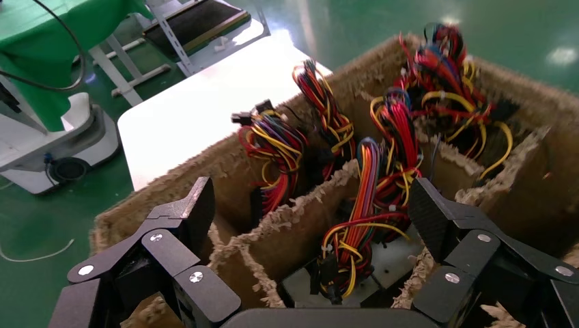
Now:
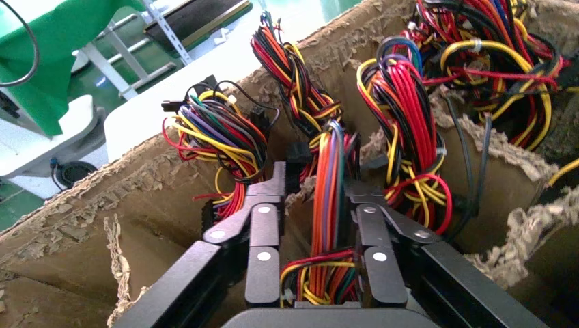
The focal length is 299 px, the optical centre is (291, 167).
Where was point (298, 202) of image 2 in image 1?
[330, 186]
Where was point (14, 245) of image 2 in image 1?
[127, 212]
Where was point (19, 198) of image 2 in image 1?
[4, 191]
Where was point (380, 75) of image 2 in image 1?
[385, 109]
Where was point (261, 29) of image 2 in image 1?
[306, 72]
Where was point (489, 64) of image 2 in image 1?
[450, 105]
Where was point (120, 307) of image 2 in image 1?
[218, 249]
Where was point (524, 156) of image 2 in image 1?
[466, 160]
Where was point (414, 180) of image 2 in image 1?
[402, 173]
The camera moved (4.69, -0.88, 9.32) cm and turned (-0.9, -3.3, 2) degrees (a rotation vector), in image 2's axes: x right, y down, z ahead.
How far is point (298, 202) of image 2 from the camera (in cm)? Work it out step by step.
Match in image 1: (330, 186)
Lens distortion: small
With the camera's turn undone = (330, 186) rotated by (0.9, 3.3, -2) degrees = (348, 180)
Parallax in x = 348 − 298 = 50 px
Pixels from centre = 348 − 291 = 57 px
Depth = (focal length × move right − pixels from centre × move ahead) ÷ parallax = (299 × 4.69 − 57 × 9.32) ÷ 50 = (1402.31 − 531.24) ÷ 50 = 871.07 ÷ 50 = 17.4 cm
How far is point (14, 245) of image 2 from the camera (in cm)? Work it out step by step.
Match in image 1: (127, 212)
Lens distortion: small
With the camera's turn undone = (127, 212) rotated by (0.9, 3.3, -2) degrees = (151, 211)
Parallax in x = 151 − 14 = 137 px
Pixels from centre = 151 − 291 = -140 px
Depth = (focal length × move right − pixels from centre × move ahead) ÷ parallax = (299 × 4.69 − (-140) × 9.32) ÷ 137 = (1402.31 − (-1304.8)) ÷ 137 = 2707.11 ÷ 137 = 19.8 cm
